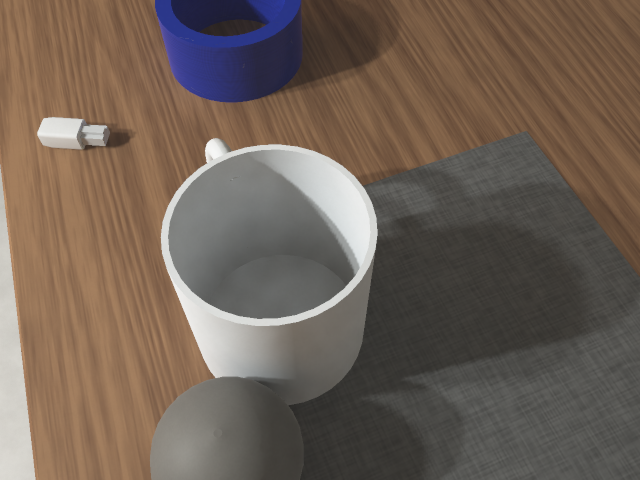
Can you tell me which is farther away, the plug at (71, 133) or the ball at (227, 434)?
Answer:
the plug
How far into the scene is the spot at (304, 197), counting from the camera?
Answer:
12.5 inches
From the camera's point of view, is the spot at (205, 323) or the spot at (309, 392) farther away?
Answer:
the spot at (309, 392)
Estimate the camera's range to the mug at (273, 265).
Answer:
14.4 inches
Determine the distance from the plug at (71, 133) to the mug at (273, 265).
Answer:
6.3 inches
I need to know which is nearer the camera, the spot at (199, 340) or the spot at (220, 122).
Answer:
the spot at (199, 340)
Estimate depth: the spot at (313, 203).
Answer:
12.5 inches
